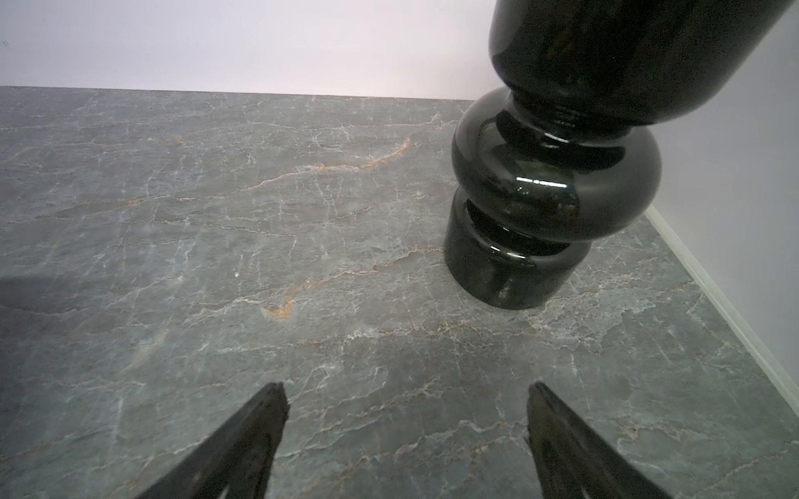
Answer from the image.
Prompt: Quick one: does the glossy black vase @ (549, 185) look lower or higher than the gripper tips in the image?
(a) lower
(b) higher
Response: b

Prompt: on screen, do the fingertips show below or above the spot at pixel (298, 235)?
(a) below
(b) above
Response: a

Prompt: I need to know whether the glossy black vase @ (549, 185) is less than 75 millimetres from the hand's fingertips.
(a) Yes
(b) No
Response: b

